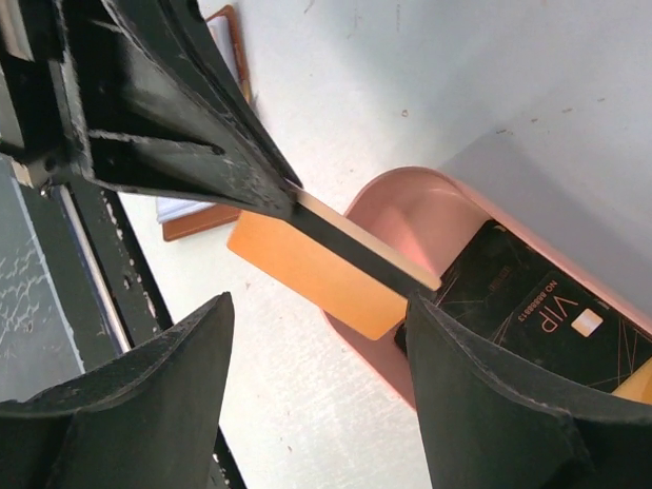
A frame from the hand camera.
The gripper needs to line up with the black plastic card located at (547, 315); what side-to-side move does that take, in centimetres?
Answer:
Probably 10.9 centimetres right.
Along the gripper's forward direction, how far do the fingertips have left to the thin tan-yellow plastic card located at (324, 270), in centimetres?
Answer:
Around 4.1 centimetres to go.
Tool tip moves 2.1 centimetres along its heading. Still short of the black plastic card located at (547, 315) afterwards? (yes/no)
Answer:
Yes.
